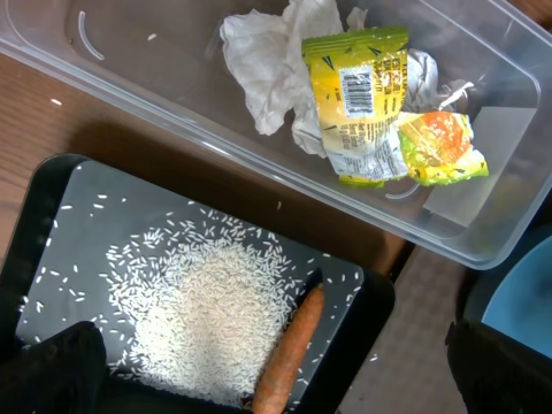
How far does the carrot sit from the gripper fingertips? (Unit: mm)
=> Looks like 234 mm.
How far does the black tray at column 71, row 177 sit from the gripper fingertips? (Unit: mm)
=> Looks like 229 mm.
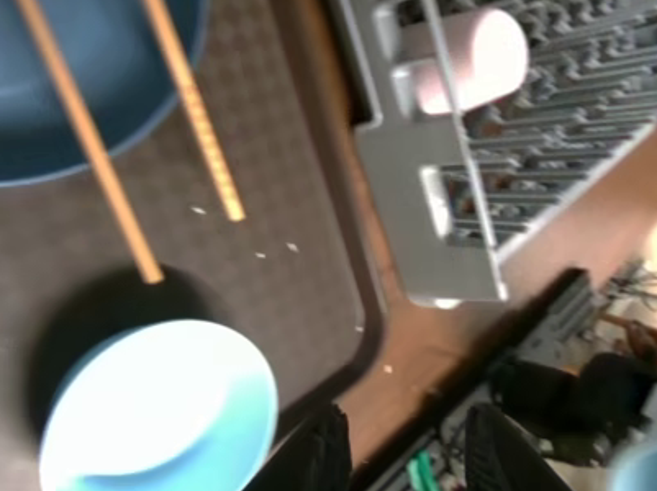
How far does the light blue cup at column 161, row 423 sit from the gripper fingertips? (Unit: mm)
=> Looks like 273 mm.
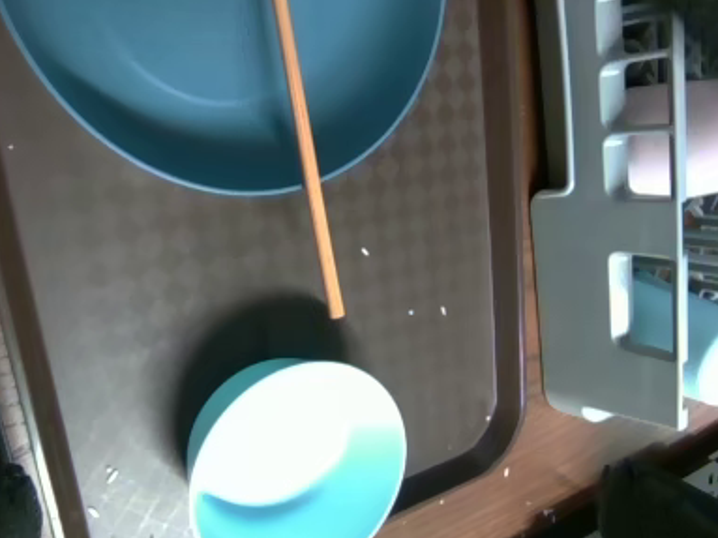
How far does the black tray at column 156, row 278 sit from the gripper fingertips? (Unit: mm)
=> Looks like 223 mm.
